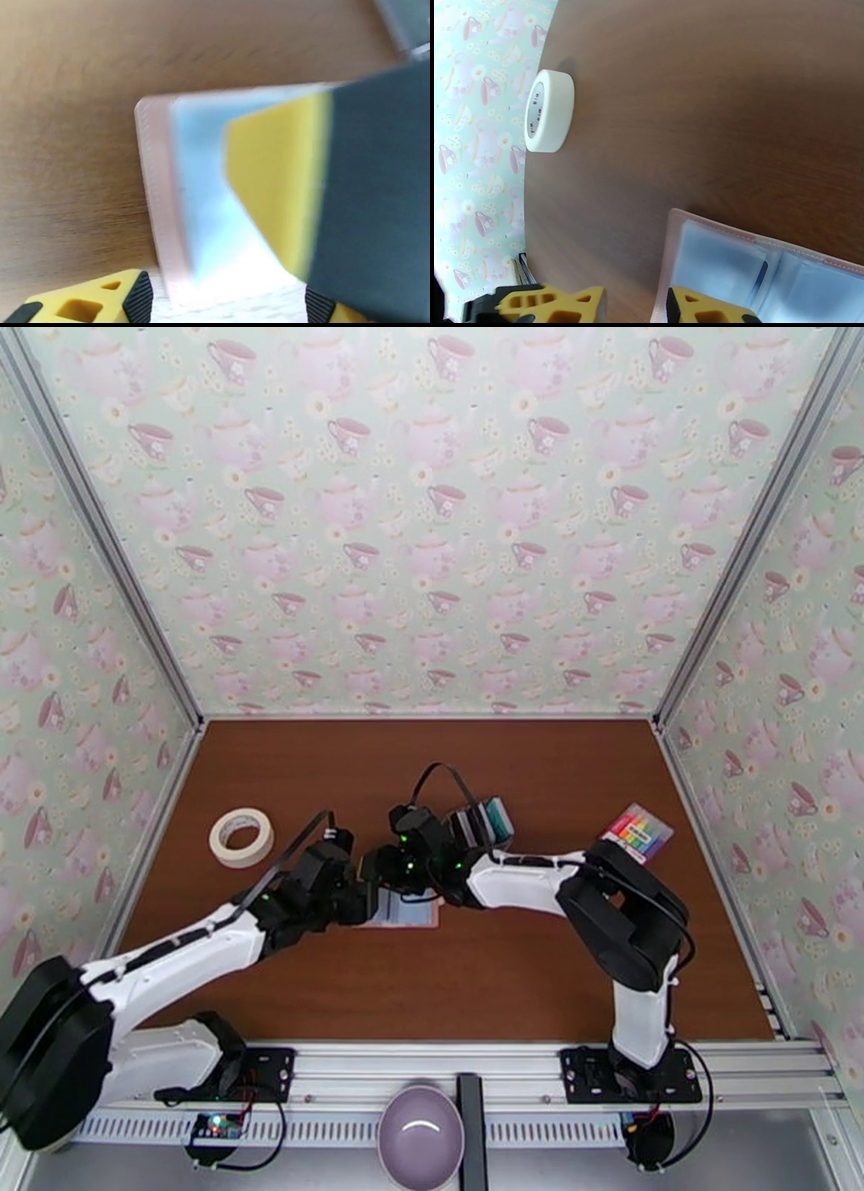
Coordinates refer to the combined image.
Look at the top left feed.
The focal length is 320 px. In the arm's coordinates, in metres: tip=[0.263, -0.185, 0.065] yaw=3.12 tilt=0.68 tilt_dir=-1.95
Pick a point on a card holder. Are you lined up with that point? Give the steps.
Card holder: pixel (172, 201)
Where the gripper would land, going straight down: (207, 241)
Error right in the image ≈ -0.016 m
Error up in the image ≈ 0.020 m
Image right, in the arm's axes = (cos(yaw), sin(yaw)) = (cos(3.12), sin(3.12)) = (-1.000, 0.022)
Image up, in the arm's axes = (-sin(yaw), cos(yaw)) = (-0.022, -1.000)
Move = error right × image right + error up × image up = -0.016 × (-1.000, 0.022) + 0.020 × (-0.022, -1.000) = (0.016, -0.020) m
New position = tip + move = (0.263, -0.185) + (0.016, -0.020) = (0.279, -0.205) m
Distance to move = √(0.016² + (-0.020)²) = 0.026 m
Lined up (within 0.02 m)? 0.026 ≥ 0.02, so no
